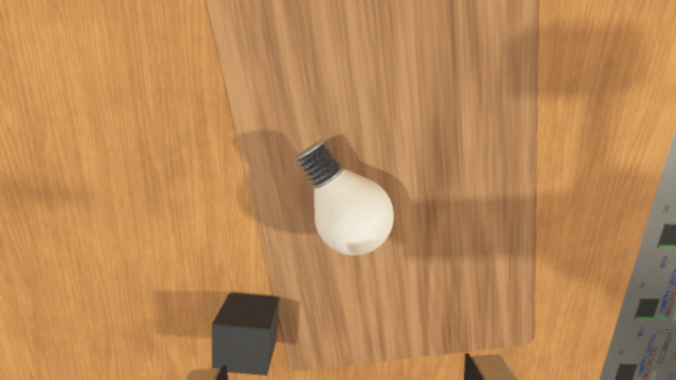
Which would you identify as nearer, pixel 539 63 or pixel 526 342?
pixel 539 63

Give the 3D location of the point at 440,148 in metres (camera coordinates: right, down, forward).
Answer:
(0.082, -0.033, 0.266)

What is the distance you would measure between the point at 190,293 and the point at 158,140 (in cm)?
14.0

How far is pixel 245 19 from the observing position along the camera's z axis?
0.793 feet

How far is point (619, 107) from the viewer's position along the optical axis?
0.258m

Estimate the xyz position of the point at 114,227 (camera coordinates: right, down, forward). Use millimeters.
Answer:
(-192, 32, 288)

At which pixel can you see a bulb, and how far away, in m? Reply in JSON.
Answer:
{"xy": [345, 204], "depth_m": 0.224}

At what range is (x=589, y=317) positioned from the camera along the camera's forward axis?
1.015 ft

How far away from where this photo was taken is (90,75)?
0.254 metres

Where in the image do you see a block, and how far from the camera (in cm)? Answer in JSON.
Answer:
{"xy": [245, 334], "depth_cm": 26.2}

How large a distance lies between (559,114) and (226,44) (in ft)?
0.849

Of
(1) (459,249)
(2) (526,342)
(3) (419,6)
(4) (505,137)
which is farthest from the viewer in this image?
(2) (526,342)

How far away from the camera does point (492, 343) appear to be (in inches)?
12.47

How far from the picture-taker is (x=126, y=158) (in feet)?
0.890

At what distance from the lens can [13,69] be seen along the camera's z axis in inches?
9.96

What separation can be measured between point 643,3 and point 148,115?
1.229 ft

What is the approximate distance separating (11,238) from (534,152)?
0.448 metres

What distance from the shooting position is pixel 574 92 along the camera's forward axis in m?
0.255
